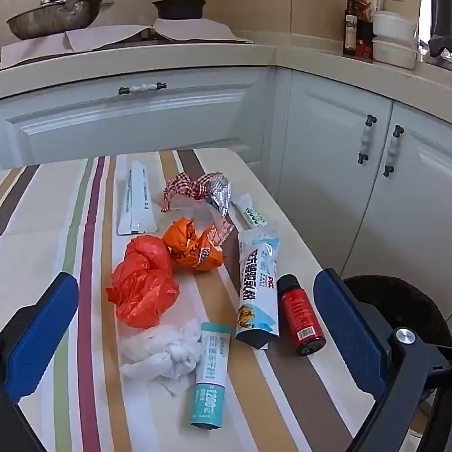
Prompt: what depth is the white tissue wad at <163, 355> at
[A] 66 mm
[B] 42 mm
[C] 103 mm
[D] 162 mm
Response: [D]

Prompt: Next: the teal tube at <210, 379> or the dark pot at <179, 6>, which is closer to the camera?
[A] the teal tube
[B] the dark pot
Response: [A]

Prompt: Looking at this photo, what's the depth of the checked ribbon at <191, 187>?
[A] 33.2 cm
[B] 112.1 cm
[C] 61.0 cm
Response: [A]

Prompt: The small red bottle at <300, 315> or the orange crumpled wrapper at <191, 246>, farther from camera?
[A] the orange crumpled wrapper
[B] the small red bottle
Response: [A]

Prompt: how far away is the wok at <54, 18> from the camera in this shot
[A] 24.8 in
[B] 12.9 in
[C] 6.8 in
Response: [A]

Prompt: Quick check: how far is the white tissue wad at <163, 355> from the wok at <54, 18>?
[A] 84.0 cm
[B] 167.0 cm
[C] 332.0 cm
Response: [A]

